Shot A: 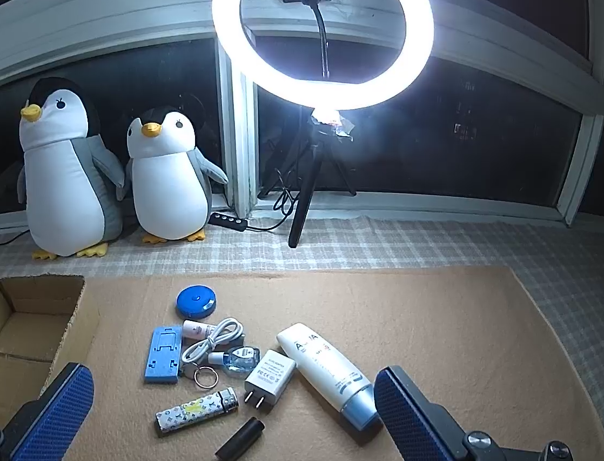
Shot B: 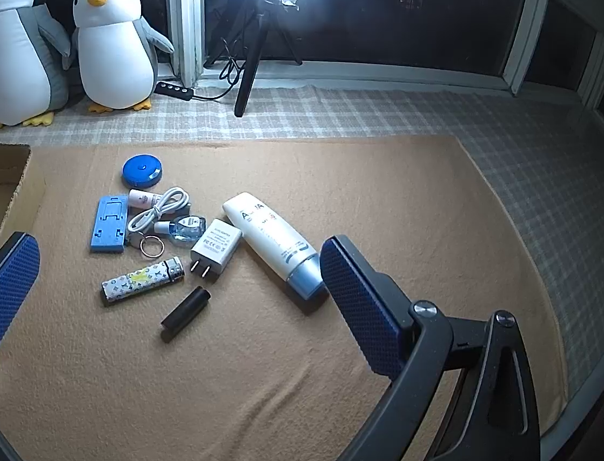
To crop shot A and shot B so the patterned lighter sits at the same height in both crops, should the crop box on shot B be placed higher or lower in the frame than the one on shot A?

Higher

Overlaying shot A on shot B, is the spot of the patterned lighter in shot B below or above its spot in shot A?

Above

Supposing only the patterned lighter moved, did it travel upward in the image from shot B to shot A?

No

